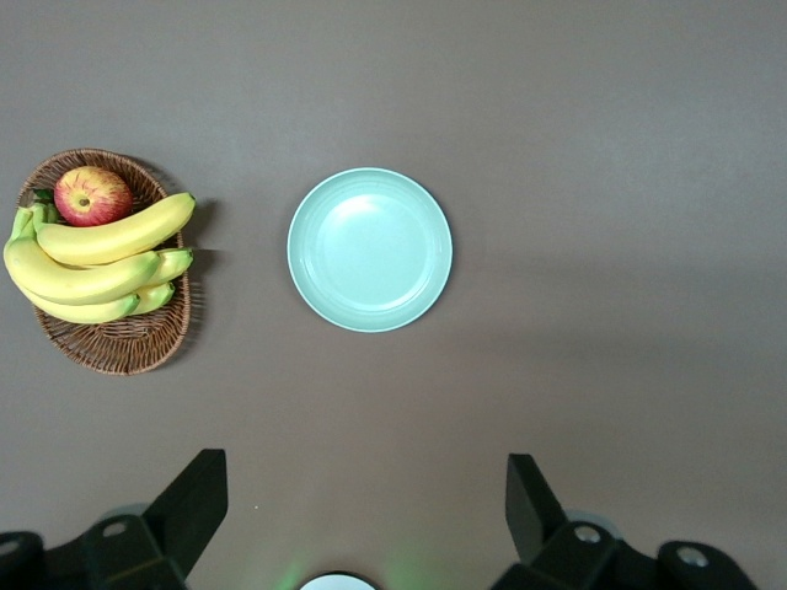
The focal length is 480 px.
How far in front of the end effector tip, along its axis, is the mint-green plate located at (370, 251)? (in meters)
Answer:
0.436m.
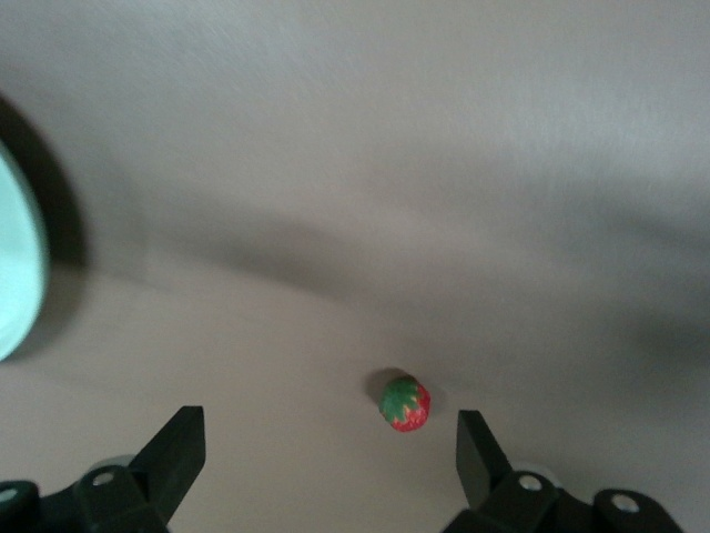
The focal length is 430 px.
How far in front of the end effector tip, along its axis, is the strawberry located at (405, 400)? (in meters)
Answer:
0.101m.
